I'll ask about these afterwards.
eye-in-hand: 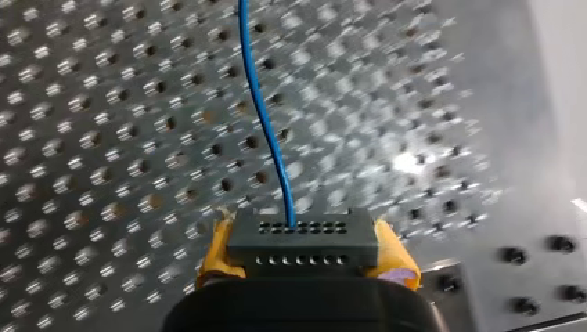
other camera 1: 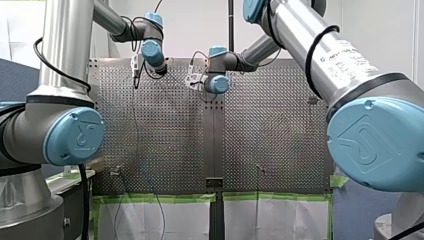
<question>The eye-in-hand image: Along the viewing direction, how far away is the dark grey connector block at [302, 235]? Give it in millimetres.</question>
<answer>Around 114 mm</answer>
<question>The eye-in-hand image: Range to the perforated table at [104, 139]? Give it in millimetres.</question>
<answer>Around 221 mm</answer>
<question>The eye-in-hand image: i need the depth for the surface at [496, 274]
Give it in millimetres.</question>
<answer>Around 237 mm</answer>
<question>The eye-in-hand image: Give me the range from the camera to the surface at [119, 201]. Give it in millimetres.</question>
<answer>Around 223 mm</answer>
